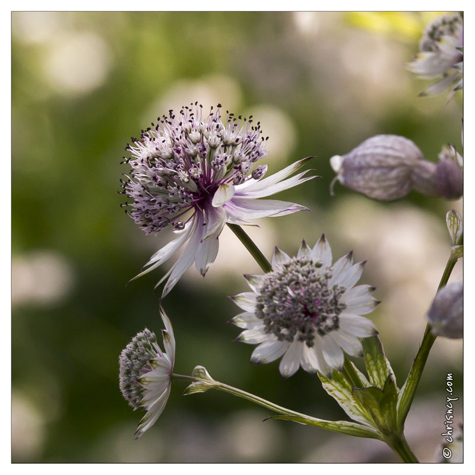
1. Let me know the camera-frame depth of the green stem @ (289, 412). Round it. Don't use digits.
Six inches
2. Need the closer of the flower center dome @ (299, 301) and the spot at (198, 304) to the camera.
The flower center dome @ (299, 301)
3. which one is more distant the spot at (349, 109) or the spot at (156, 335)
The spot at (349, 109)
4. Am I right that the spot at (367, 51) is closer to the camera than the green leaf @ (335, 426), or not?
Nope
